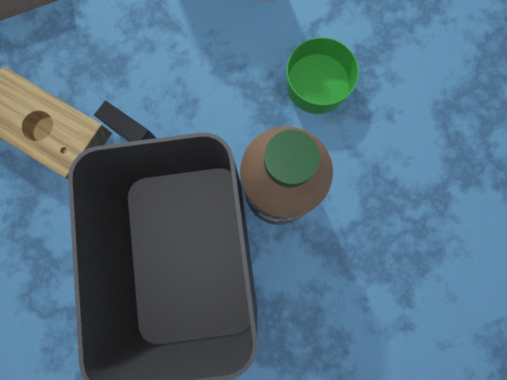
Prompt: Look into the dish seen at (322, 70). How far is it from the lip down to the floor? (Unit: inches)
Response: 0.9

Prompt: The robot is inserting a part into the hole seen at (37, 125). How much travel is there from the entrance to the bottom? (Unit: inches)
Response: 0.7

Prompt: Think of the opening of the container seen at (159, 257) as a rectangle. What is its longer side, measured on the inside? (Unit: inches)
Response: 5.6

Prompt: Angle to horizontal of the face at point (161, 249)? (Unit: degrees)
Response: 0

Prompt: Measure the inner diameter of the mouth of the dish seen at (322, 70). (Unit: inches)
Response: 2.3

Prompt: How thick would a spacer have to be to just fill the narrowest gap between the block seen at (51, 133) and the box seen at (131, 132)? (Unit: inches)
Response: 0.3

